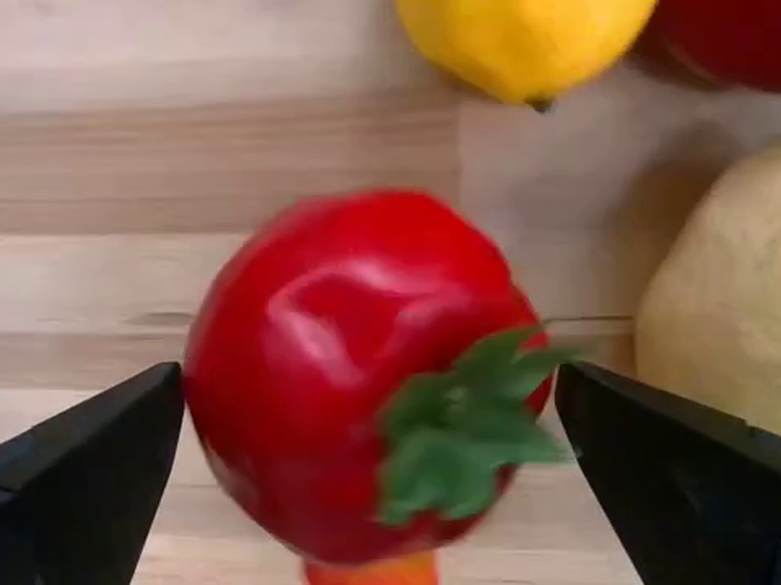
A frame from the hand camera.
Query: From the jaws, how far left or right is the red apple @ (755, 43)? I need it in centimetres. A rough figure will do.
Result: 7 centimetres right
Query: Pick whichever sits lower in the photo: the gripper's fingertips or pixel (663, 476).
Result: pixel (663, 476)
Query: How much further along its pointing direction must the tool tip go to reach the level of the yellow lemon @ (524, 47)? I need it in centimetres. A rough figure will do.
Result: approx. 1 centimetre
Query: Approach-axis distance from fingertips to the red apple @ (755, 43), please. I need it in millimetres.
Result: approx. 11 millimetres
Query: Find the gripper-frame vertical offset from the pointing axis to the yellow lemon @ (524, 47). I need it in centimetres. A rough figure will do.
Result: 6 centimetres up
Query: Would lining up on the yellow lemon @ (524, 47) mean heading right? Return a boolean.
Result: true
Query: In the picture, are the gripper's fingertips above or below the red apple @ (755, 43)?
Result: below
